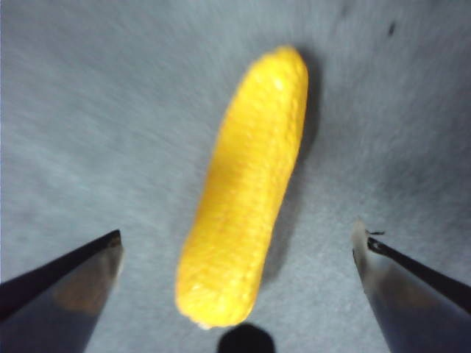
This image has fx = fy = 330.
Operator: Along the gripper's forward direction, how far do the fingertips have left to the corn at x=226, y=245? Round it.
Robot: 0.01 meters
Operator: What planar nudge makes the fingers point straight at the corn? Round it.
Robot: Left 0.01 meters, then down 0.01 meters
